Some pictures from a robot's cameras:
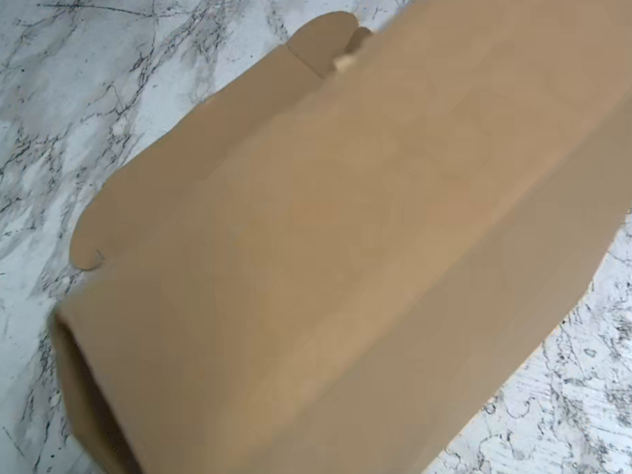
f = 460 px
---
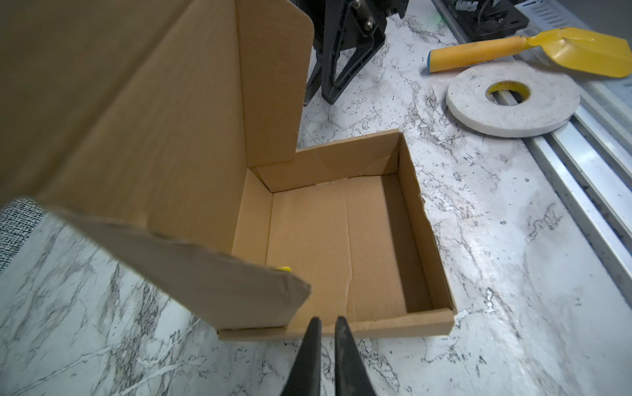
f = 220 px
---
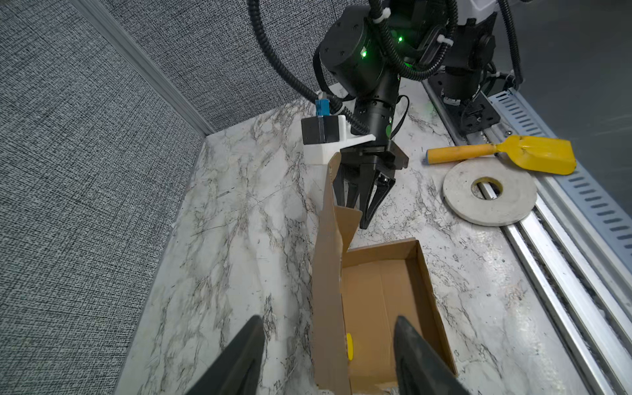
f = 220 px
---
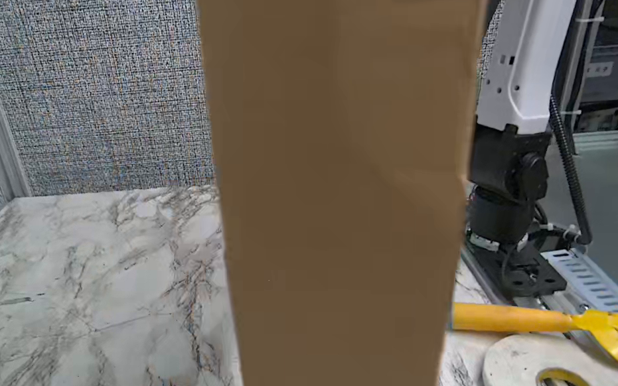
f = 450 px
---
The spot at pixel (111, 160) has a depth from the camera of 32 in.
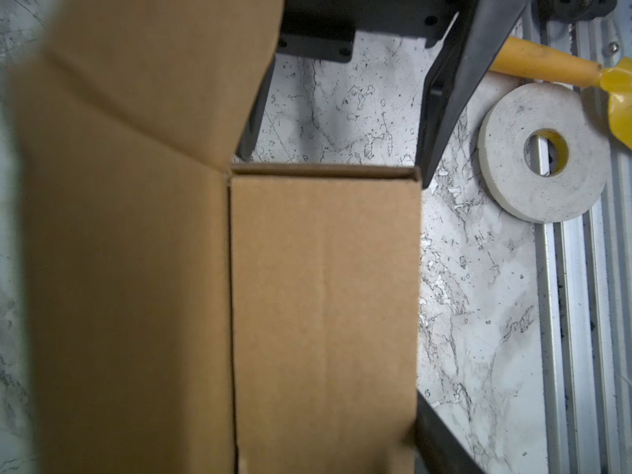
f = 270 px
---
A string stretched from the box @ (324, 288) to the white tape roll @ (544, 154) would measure 11 in.
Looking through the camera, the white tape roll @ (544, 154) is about 10 in away.
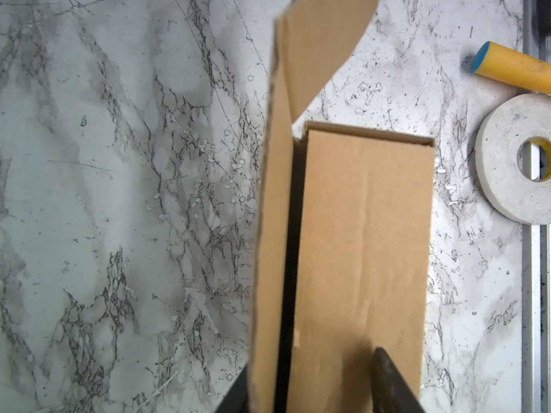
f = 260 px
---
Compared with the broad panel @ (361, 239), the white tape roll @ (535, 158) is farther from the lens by 5 in.
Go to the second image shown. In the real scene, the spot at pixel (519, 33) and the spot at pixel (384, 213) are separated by 13 in, point to point.
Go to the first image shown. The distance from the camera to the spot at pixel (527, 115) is 3 in.
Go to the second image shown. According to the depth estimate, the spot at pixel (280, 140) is 8 in from the camera.
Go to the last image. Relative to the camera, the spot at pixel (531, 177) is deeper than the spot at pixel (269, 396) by 6 in.
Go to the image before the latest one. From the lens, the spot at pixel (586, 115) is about 9 in away.
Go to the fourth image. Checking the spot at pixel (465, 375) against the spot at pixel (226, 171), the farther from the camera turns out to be the spot at pixel (465, 375).
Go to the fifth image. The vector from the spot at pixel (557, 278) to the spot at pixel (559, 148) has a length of 4 in.
